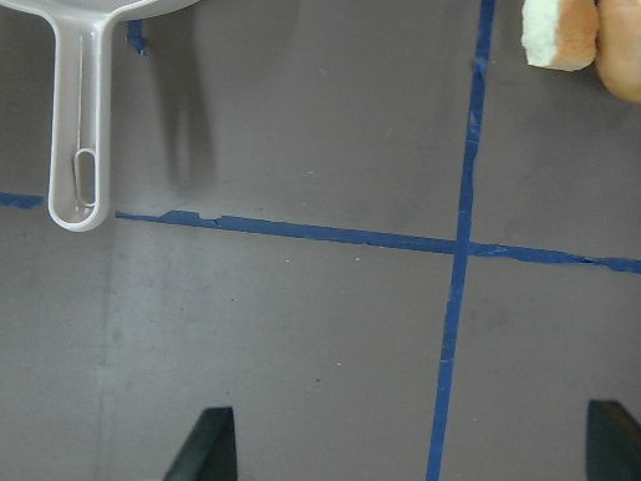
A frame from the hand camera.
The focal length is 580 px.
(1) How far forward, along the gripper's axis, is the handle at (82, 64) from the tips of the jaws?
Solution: Around 192 millimetres forward.
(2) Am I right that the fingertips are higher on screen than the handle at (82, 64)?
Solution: No.
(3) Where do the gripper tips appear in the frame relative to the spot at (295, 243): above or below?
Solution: The gripper tips appear below the spot at (295, 243) in the frame.
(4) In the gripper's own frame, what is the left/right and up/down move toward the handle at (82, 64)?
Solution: It's 177 millimetres to the left and 121 millimetres up.
